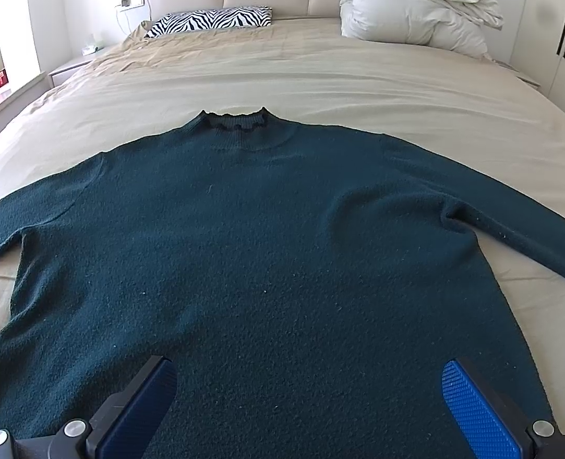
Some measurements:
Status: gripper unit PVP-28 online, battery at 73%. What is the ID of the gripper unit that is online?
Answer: PVP-28
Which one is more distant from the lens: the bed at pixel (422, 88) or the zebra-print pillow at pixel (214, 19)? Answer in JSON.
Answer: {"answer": "zebra-print pillow"}
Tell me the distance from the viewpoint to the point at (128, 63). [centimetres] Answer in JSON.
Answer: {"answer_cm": 89.4}
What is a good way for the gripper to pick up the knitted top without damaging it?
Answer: Pinch a fold of the fabric gently and lift slowly so the knit doesn't snag or stretch.
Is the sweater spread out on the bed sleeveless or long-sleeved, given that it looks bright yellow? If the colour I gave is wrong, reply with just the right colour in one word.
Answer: Teal
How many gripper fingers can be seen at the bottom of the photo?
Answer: Two gripper fingers
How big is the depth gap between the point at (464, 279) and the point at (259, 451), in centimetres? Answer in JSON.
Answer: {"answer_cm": 8.4}
